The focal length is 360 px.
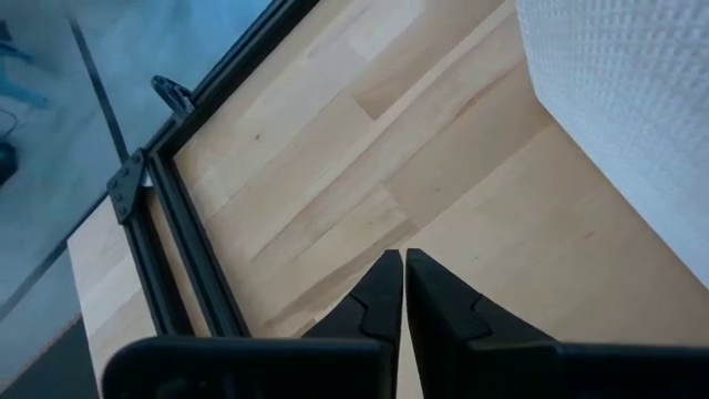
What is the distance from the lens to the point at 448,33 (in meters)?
0.280

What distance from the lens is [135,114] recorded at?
2.100m

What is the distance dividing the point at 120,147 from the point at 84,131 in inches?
18.14

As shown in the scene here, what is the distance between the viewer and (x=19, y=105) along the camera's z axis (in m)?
2.731

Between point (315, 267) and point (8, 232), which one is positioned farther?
point (8, 232)

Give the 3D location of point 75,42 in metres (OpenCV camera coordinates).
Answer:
(-2.084, -1.186, 2.621)

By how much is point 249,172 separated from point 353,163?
0.358ft

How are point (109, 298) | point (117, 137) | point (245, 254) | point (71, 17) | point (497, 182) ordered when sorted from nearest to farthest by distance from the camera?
point (497, 182), point (245, 254), point (109, 298), point (117, 137), point (71, 17)

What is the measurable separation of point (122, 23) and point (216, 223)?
9.206 feet

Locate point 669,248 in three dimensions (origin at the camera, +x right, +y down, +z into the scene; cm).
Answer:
(17.0, 2.5, 19.3)

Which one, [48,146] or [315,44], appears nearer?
[315,44]

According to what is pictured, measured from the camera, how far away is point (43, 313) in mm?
2094

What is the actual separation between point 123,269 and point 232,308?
168 mm

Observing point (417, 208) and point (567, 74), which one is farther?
point (417, 208)

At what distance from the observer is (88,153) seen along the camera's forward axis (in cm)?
224.4

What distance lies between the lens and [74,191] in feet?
7.269

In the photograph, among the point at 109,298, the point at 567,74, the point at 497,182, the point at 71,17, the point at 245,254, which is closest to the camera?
the point at 567,74

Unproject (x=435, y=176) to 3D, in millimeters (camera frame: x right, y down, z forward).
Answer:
(56, -19, 258)

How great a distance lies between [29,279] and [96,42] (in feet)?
5.415

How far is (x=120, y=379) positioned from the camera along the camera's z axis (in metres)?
0.037

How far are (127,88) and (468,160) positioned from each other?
2552 mm

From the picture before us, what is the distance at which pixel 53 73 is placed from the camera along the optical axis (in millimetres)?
2669

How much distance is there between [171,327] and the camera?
322 mm
